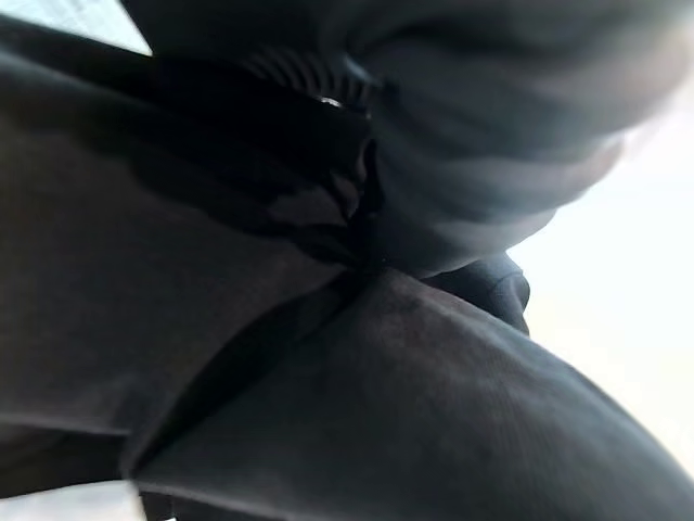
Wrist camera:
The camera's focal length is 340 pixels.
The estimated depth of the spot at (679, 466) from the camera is 7.4 cm.
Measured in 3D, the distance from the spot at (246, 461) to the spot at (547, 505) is 5.8 cm.
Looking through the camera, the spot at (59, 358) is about 7.7 cm away.
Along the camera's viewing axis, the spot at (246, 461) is 7.1 cm out.
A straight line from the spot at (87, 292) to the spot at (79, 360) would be 1.6 cm long.
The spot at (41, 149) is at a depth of 8.6 cm.
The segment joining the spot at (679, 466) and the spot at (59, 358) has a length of 14.1 cm.
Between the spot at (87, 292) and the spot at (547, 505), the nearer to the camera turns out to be the spot at (547, 505).
